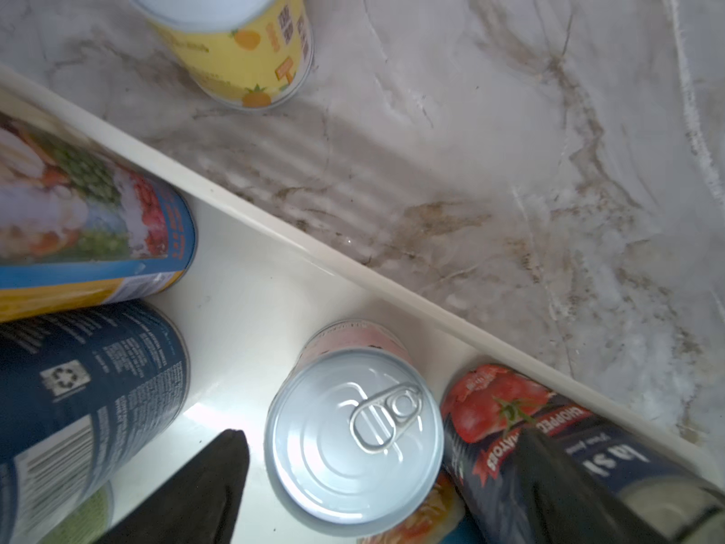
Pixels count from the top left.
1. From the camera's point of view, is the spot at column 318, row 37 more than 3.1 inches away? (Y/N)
Y
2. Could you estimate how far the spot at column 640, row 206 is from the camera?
8 inches
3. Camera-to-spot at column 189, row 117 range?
7 inches
